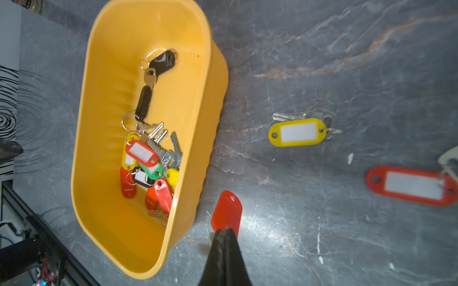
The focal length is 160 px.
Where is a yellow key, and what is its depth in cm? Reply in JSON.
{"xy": [172, 173], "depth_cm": 20.5}
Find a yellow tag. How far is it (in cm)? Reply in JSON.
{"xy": [298, 132], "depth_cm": 14.7}
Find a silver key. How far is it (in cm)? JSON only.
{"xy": [177, 155], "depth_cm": 20.6}
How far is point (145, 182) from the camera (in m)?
0.220
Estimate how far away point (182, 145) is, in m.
0.204
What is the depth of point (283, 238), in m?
0.158
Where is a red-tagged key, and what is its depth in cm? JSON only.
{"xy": [139, 151], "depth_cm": 21.7}
